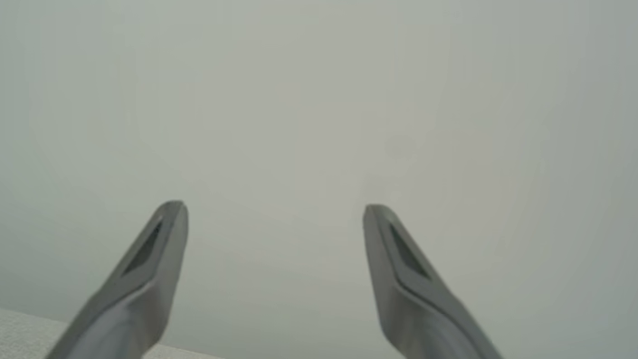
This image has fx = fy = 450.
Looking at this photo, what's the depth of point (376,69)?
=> 50 cm
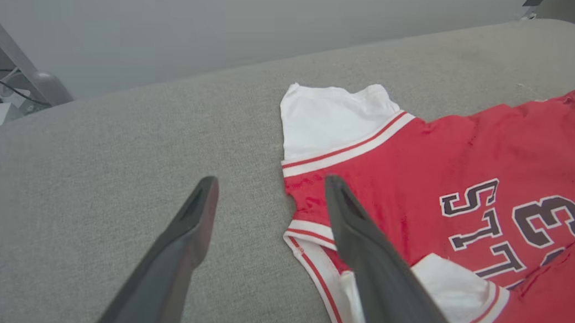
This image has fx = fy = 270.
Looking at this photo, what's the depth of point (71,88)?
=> 52 cm
